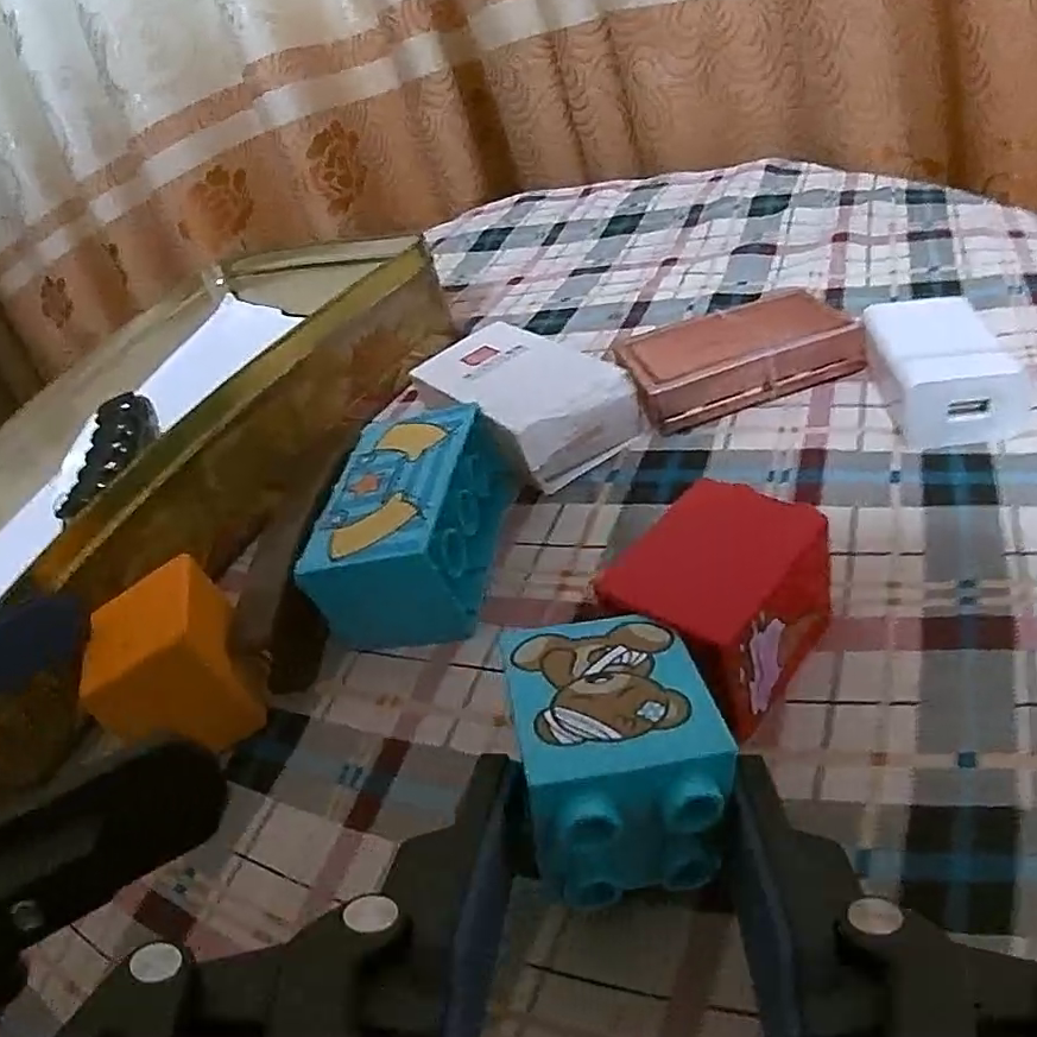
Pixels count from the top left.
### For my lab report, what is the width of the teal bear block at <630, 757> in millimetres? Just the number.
30

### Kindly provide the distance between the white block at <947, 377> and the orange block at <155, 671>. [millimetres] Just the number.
216

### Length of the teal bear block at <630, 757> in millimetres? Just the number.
45

